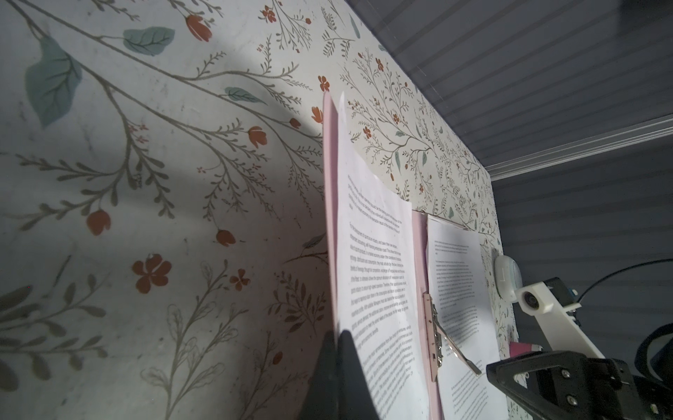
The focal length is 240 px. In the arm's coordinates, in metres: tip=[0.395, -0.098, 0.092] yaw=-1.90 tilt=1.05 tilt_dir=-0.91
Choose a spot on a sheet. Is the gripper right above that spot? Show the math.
Sheet: pixel (473, 400)
Spot straight below the gripper: (248, 330)
Offset right in the image ≈ 0.353 m
Offset up in the image ≈ -0.113 m
Image right, in the arm's axes = (cos(yaw), sin(yaw)) = (cos(-1.90), sin(-1.90)) = (-0.323, -0.946)
Image up, in the arm's axes = (-sin(yaw), cos(yaw)) = (0.946, -0.323)
Move = offset right × image right + offset up × image up = 0.353 × (-0.323, -0.946) + (-0.113) × (0.946, -0.323) = (-0.221, -0.297) m
Goal = tip + move = (0.395, -0.098) + (-0.221, -0.297) = (0.174, -0.395) m
Length of the move = √((-0.221)² + (-0.297)²) = 0.370 m
Lined up (within 0.02 m)? 0.370 ≥ 0.02, so no
